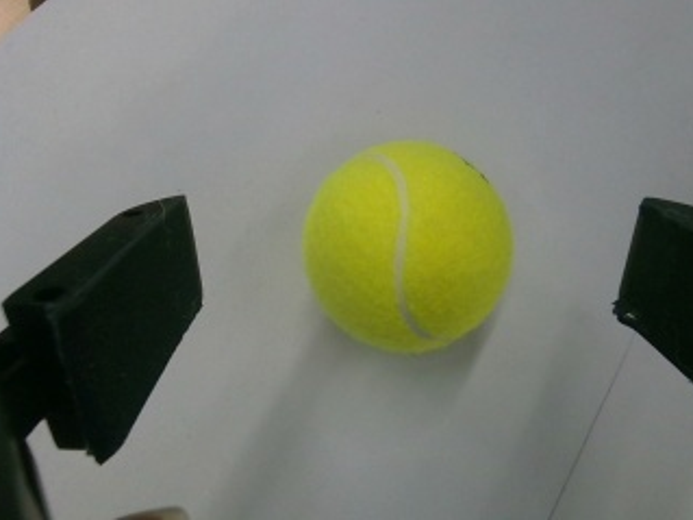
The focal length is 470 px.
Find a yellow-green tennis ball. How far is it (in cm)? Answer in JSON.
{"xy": [407, 229], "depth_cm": 12.2}
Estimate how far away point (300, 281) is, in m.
0.18
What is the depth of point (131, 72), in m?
0.21
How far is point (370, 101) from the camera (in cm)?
21.1
